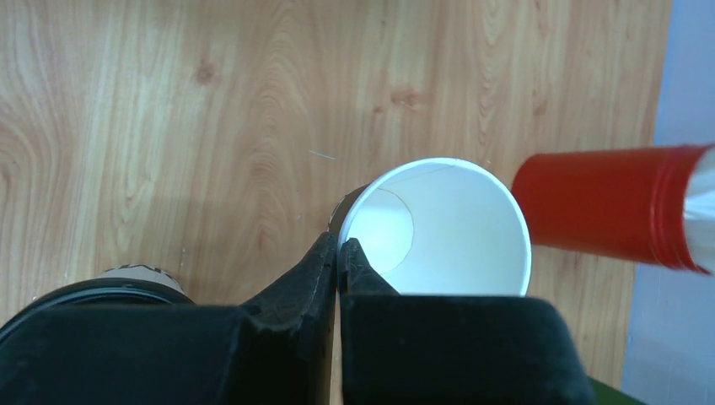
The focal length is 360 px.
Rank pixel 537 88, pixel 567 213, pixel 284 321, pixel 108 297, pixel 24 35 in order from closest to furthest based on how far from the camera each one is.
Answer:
pixel 284 321 → pixel 108 297 → pixel 24 35 → pixel 567 213 → pixel 537 88

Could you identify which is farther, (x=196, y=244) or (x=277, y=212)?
(x=277, y=212)

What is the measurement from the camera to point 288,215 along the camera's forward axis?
0.946 ft

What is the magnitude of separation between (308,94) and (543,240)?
11.24 inches

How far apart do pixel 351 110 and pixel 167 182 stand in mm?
153

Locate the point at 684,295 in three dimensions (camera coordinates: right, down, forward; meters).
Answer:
(0.430, 0.124, 0.467)

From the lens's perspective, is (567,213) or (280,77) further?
(567,213)

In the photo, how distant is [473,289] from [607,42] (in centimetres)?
46.1

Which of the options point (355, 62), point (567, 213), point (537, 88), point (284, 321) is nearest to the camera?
point (284, 321)

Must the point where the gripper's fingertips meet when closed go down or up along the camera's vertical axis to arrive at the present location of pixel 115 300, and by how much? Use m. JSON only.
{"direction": "down", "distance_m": 0.022}

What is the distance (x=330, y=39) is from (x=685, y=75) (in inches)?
20.31

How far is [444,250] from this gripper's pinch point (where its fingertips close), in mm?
63

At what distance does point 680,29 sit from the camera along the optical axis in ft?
1.66

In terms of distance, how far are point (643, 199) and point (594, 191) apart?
0.04 metres

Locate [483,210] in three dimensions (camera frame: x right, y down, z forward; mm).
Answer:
(58, 5, 163)

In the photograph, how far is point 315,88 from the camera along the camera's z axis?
292 mm

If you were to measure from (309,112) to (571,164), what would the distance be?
258mm

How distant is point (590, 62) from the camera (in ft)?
1.45

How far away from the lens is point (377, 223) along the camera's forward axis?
0.19m

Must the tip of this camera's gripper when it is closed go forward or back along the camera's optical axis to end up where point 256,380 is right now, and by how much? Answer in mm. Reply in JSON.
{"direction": "back", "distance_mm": 103}

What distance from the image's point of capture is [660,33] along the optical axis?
506mm

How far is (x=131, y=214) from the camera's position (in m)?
0.24

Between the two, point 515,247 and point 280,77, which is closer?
point 515,247

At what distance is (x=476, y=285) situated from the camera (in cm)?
16.9

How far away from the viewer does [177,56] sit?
24.8 cm

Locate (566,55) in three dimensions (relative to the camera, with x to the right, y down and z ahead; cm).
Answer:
(25.0, -17.1, 42.3)

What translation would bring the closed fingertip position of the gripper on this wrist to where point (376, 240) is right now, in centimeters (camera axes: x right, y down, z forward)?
(1.8, 0.3, 4.2)
